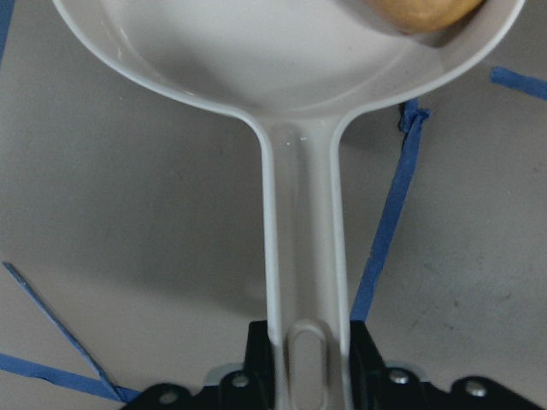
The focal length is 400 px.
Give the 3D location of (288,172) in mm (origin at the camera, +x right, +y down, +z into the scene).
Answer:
(5, -14, 164)

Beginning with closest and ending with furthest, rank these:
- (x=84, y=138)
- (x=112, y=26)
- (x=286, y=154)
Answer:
1. (x=286, y=154)
2. (x=112, y=26)
3. (x=84, y=138)

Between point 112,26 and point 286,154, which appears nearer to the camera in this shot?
point 286,154

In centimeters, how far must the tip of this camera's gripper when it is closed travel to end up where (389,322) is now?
9.2

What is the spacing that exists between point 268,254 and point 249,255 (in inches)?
3.25

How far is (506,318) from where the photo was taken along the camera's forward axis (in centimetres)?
23.5

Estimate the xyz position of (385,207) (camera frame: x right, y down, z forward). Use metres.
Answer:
(0.063, 0.000, 0.228)

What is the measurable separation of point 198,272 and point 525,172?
7.75 inches

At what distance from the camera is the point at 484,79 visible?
8.77 inches

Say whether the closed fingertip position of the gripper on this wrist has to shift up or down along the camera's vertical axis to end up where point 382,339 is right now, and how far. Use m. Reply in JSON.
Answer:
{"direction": "down", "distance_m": 0.021}

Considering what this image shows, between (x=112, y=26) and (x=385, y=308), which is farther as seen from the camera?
(x=385, y=308)

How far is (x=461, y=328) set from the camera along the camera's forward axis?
0.23m

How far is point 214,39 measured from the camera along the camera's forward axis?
0.21 metres

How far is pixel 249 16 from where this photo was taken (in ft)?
0.70

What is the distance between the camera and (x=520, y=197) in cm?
22.9

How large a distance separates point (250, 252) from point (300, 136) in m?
0.09

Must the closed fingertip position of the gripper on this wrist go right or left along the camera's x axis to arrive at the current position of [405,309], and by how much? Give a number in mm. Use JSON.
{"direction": "right", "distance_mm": 64}

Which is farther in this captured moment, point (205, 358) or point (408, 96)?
point (205, 358)

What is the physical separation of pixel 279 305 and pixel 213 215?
0.10 metres

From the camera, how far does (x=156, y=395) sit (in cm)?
10.3

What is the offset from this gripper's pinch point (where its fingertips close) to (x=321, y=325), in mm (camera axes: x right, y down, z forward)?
(5, -14, -14)

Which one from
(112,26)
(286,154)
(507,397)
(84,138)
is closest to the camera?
(507,397)

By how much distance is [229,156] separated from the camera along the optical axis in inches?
8.83

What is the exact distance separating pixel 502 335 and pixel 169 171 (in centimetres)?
21.8

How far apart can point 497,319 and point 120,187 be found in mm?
233

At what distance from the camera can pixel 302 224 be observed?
0.16m

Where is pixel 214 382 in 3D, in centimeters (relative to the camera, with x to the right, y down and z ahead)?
(-1.7, 4.9, 11.0)
